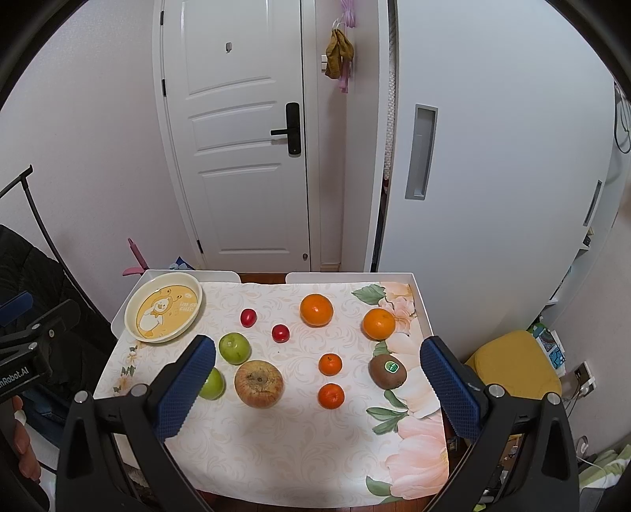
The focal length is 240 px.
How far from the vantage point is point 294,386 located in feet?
1.138

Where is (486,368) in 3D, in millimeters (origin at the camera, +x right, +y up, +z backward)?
(582, -343, -628)

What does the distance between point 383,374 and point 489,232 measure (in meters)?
0.460

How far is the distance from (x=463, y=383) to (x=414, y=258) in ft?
1.749

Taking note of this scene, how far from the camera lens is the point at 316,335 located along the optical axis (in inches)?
16.71

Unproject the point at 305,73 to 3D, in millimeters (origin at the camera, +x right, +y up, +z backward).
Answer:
(-55, 917, -861)

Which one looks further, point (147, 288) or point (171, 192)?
point (171, 192)

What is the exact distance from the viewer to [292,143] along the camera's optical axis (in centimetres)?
109.0

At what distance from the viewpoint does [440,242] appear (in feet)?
1.731

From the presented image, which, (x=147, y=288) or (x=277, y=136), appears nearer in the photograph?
(x=147, y=288)

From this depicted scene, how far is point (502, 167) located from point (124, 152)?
139.4 centimetres

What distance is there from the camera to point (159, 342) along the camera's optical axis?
0.383 meters

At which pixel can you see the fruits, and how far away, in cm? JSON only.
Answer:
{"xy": [258, 383], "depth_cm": 29.4}

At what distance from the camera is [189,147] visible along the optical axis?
108.4 cm

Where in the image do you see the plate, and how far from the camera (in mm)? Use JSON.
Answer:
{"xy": [163, 306], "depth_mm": 464}

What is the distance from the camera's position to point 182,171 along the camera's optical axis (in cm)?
117.1

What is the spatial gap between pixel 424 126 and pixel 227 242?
138.8 cm

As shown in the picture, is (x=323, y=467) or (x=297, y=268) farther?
(x=297, y=268)

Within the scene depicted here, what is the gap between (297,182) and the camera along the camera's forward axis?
4.076ft
